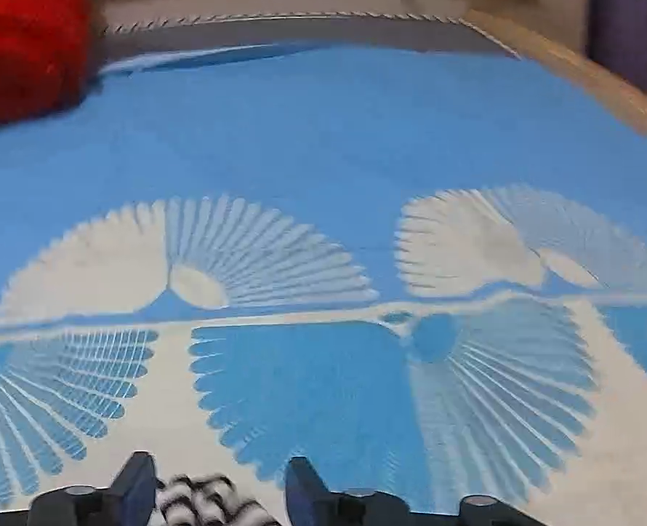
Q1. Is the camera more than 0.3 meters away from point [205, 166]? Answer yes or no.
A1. Yes.

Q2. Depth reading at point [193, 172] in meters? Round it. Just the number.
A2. 0.52

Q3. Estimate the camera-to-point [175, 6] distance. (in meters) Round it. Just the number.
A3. 1.07

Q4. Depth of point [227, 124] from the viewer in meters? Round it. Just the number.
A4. 0.62

